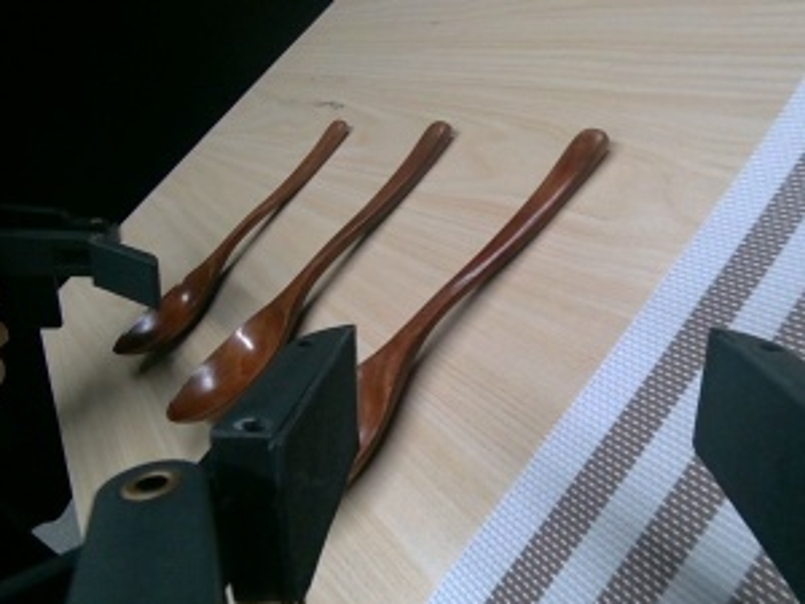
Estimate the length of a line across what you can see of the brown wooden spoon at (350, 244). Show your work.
Real size ≈ 17.1 cm
Edges: (181, 420), (446, 146)
Apparent size = √((446 - 181)² + (420 - 146)²) = 381 px
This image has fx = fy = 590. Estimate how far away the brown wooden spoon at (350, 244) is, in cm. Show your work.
Depth = focal length · real size / apparent size = 590 · 17.1 / 381 = 26.5 cm
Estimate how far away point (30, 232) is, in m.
0.270
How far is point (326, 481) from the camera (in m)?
0.083
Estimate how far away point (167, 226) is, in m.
0.439
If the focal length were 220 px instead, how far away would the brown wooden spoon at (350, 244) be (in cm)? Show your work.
Depth = focal length · real size / apparent size = 220 · 17.1 / 381 = 9.9 cm
